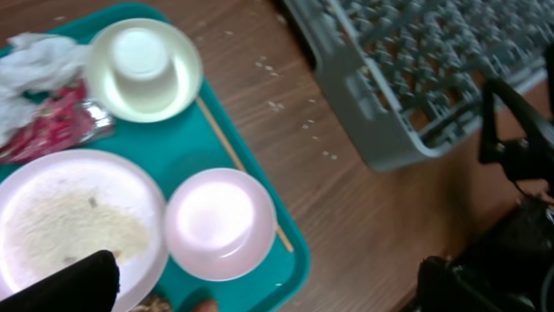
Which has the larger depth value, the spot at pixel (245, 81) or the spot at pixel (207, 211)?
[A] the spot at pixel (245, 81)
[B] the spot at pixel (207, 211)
A
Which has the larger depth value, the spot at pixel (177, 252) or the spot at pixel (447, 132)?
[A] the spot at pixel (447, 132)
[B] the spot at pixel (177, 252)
A
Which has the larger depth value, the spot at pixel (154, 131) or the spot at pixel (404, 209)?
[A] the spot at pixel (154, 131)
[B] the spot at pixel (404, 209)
B
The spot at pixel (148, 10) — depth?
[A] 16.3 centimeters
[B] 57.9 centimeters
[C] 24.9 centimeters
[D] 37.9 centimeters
D
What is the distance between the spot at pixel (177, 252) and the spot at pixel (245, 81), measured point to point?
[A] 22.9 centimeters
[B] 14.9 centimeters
A
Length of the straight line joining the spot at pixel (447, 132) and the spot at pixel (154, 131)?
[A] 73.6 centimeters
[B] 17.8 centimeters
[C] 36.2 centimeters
C
